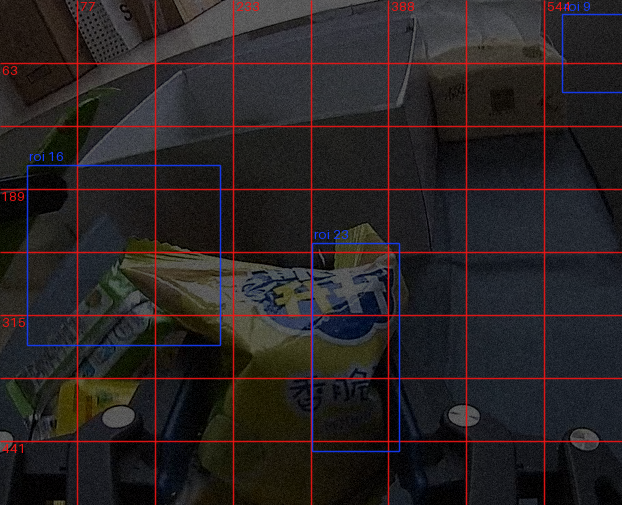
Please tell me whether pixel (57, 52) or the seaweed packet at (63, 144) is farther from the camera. Pixel (57, 52).
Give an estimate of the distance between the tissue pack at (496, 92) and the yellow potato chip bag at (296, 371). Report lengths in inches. 13.9 inches.
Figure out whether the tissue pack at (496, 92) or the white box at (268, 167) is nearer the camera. The white box.
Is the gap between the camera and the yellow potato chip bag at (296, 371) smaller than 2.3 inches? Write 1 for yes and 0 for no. 0
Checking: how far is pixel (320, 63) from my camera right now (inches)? 16.0 inches.
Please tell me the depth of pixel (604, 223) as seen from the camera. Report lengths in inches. 10.1 inches.
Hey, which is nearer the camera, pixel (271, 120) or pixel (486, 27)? Pixel (486, 27).
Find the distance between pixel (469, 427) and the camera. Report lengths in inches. 2.9 inches.
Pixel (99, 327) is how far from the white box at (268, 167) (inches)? 6.3 inches.
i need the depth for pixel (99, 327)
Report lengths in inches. 10.1 inches.
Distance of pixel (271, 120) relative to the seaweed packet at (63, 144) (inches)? 13.1 inches.
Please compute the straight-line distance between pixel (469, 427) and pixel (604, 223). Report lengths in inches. 10.6 inches.
